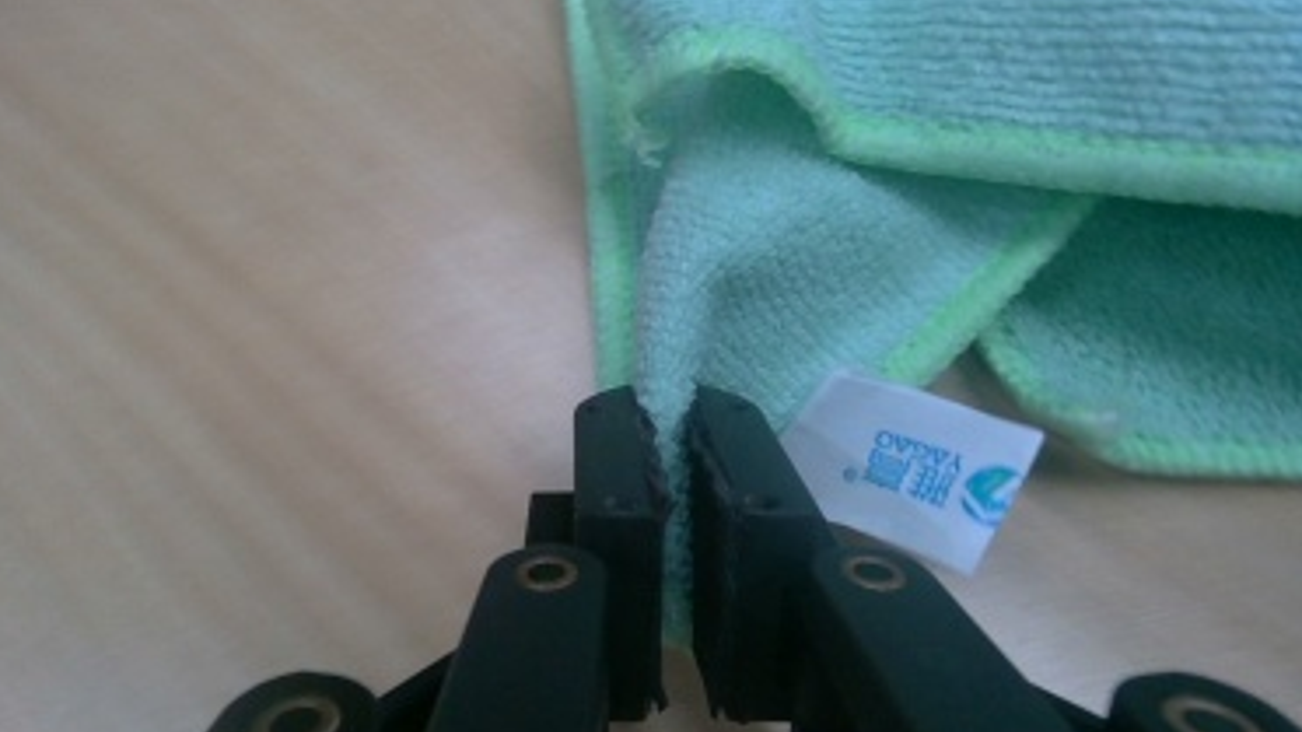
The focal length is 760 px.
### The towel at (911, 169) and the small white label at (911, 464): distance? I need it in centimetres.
around 3.7 centimetres

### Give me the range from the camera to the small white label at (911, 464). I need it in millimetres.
around 90 millimetres

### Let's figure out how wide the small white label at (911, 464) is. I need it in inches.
around 0.7 inches

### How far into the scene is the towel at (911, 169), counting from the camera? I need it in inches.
around 3.8 inches

